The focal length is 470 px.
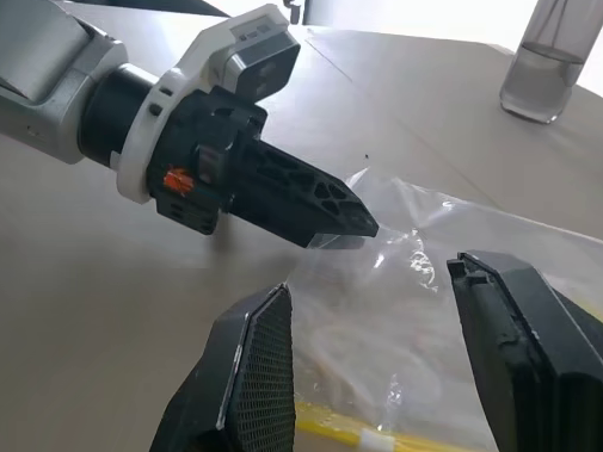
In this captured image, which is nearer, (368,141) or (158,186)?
(158,186)

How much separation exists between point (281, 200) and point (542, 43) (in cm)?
44.3

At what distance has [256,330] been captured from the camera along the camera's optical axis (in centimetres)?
7.8

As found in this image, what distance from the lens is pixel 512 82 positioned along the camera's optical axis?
1.805ft

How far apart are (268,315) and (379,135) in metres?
0.374

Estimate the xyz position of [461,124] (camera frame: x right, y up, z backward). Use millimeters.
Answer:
(175, 111, -512)

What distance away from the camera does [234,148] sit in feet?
0.710

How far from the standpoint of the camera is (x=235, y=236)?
26.4cm

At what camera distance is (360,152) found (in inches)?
15.59

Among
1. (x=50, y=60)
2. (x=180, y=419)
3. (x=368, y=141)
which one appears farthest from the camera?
(x=368, y=141)

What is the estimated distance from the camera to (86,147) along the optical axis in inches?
9.23

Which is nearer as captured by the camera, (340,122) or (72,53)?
(72,53)

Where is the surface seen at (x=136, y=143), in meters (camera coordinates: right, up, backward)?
(-0.073, 0.037, -0.216)

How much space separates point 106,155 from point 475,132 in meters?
0.394

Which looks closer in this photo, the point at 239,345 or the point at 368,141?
the point at 239,345

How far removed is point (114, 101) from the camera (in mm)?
222

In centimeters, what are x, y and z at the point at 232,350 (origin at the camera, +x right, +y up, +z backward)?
(-1.1, -1.9, -7.3)

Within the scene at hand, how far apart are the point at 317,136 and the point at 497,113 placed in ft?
0.968

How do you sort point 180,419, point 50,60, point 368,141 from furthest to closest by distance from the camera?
1. point 368,141
2. point 50,60
3. point 180,419

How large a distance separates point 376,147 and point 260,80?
18.4 centimetres

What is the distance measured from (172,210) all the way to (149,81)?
6.2 centimetres

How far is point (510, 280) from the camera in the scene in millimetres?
73

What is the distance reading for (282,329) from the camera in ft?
0.307
